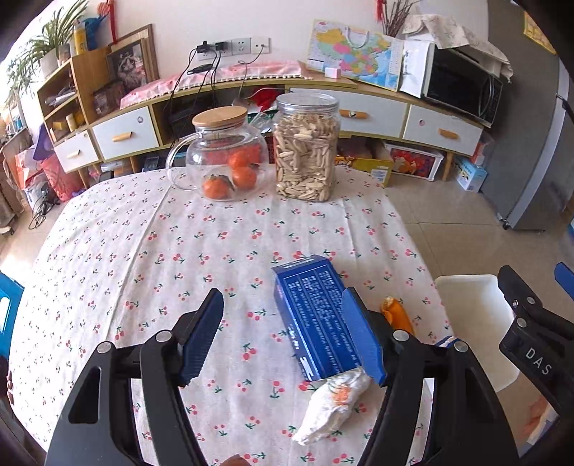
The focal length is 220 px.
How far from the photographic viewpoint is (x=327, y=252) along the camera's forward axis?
27.2cm

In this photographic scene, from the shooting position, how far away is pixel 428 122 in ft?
2.292

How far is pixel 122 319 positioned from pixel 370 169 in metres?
0.916

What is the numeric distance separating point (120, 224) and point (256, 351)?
12.27 inches

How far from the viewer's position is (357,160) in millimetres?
802

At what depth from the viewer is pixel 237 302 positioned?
0.231 metres

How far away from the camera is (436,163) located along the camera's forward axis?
872 mm

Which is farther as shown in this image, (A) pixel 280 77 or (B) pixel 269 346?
(A) pixel 280 77

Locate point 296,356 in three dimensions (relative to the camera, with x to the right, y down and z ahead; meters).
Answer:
(0.013, 0.111, 0.186)

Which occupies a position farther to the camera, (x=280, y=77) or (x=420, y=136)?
(x=420, y=136)

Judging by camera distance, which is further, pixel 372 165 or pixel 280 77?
pixel 372 165

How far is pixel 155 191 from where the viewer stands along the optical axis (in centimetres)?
35.8

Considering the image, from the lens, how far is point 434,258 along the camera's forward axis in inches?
25.18

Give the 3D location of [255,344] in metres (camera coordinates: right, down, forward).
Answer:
(-0.027, 0.107, 0.201)

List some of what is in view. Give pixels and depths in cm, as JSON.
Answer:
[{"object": "worktop", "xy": [151, 251], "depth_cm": 27.3}, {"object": "blue box", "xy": [312, 315], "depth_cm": 17.9}]

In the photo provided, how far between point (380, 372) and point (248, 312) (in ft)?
0.589

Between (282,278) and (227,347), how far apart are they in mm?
91

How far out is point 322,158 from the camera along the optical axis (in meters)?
0.287
